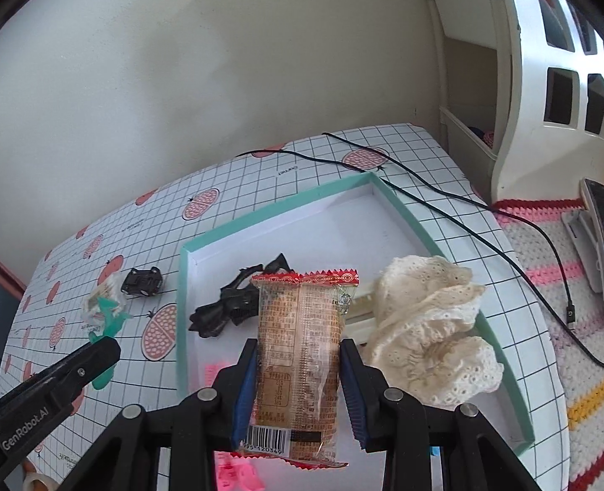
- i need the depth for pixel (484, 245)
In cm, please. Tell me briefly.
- I'd estimate 20.9 cm.
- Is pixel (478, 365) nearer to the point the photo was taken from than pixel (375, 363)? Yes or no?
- yes
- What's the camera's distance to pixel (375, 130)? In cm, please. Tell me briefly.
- Roughly 39.8 cm.
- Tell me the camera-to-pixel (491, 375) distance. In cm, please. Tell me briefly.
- Roughly 9.8 cm.
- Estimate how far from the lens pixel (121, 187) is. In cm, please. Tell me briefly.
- 55.7 cm from the camera.
